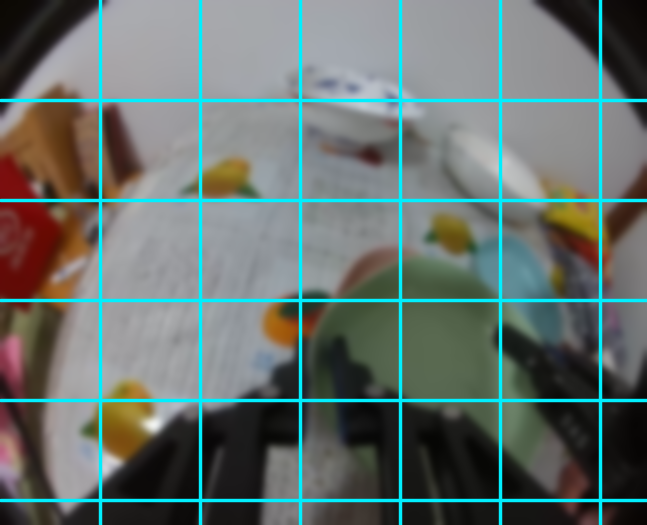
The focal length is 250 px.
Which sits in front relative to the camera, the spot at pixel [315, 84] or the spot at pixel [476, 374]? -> spot at pixel [476, 374]
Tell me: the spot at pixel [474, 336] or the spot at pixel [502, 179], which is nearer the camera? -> spot at pixel [474, 336]
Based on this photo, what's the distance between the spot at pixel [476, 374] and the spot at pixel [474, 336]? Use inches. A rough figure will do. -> 1
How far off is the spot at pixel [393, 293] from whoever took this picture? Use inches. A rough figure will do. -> 6
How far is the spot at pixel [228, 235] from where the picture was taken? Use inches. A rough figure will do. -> 8
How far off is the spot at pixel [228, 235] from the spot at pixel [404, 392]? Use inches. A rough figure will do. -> 7
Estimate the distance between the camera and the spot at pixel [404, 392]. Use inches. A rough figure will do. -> 5
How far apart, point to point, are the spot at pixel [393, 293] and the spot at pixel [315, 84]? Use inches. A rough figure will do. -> 12
